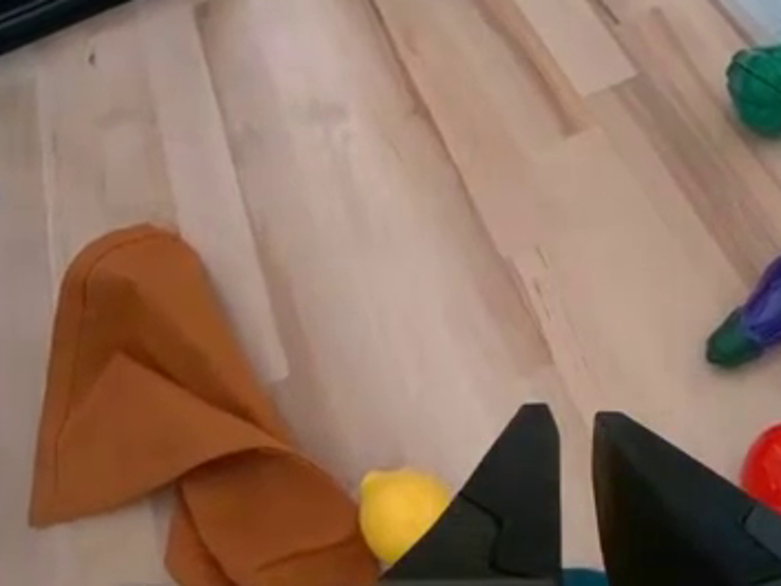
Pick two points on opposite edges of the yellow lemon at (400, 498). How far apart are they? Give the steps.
Real size ≈ 4.0 cm
Opposite edges: (364, 535), (426, 473)
Size in the image = √((426 - 364)² + (535 - 473)²) = 88 px
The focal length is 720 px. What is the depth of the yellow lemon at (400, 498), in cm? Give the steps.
Depth = focal length · real size / size in the image = 720 · 4.0 / 88 = 32.7 cm
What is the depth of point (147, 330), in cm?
41.0
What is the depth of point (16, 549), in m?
0.390
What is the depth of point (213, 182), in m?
0.496
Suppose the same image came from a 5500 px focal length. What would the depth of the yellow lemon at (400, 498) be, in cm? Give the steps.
Depth = focal length · real size / size in the image = 5500 · 4.0 / 88 = 250.0 cm
